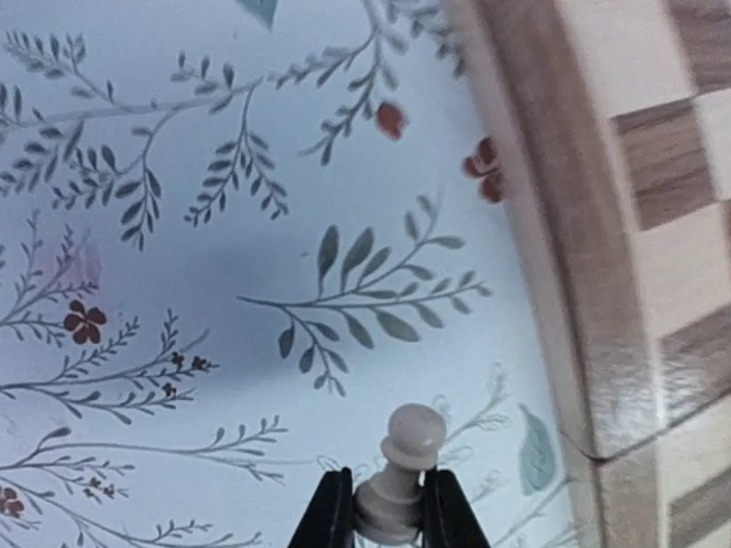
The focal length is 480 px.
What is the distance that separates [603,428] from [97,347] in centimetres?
14.6

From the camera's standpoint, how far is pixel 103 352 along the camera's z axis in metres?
0.13

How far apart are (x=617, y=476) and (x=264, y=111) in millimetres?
142

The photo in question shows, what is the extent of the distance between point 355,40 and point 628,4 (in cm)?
7.5

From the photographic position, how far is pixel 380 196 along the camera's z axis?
0.416ft

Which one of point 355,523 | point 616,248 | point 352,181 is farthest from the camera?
point 352,181

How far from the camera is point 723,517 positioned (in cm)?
12.3

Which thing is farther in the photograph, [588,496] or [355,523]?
[588,496]

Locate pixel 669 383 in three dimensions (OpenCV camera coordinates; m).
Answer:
(0.083, 0.031, 0.112)

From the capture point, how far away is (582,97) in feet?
0.33

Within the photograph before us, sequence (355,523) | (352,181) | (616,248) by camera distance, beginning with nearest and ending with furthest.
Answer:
1. (355,523)
2. (616,248)
3. (352,181)

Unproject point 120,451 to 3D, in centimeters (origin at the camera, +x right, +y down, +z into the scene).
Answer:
(-7.9, 5.8, 13.5)

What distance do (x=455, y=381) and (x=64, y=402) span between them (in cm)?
12.4

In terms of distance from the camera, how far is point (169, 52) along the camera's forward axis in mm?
118

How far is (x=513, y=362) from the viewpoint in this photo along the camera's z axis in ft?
0.45

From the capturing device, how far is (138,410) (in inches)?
5.23

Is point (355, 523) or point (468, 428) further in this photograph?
point (468, 428)

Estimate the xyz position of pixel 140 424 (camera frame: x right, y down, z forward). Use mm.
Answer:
(-70, 47, 133)

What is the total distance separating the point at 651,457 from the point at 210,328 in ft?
0.43

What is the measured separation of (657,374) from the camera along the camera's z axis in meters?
0.11

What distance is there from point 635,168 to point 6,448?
218 millimetres

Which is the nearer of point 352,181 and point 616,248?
point 616,248

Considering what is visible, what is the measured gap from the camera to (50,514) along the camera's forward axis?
5.42 inches
